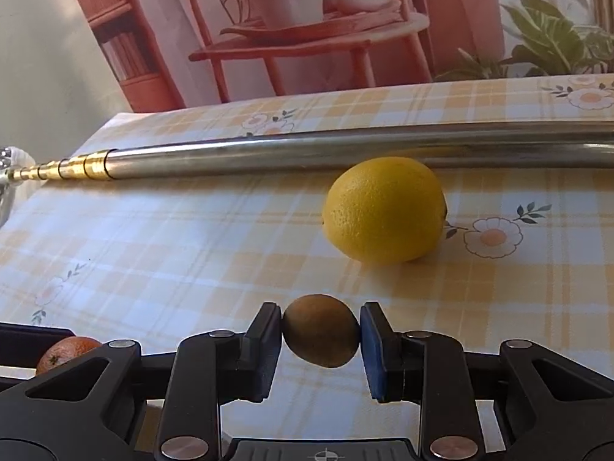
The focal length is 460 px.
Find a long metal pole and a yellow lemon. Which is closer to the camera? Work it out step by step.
Long metal pole: at (499, 144), depth ≈ 25.1 cm
Yellow lemon: at (384, 213), depth ≈ 20.7 cm
Comparison: 20.7 < 25.1
Answer: yellow lemon
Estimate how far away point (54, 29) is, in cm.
103.1
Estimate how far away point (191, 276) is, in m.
0.28
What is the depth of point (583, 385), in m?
0.07
